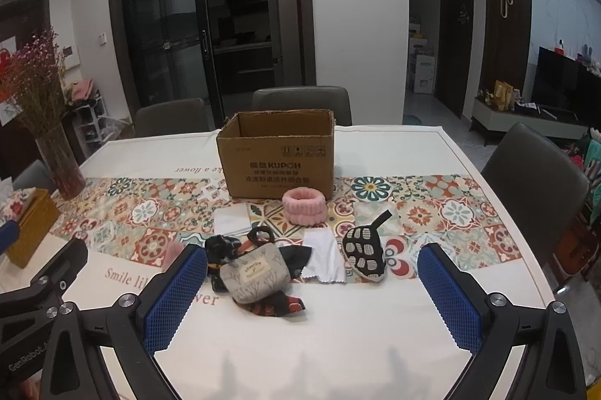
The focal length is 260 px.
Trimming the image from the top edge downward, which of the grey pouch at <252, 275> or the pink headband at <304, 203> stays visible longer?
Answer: the grey pouch
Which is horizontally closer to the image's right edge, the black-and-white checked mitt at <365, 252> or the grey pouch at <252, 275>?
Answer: the black-and-white checked mitt
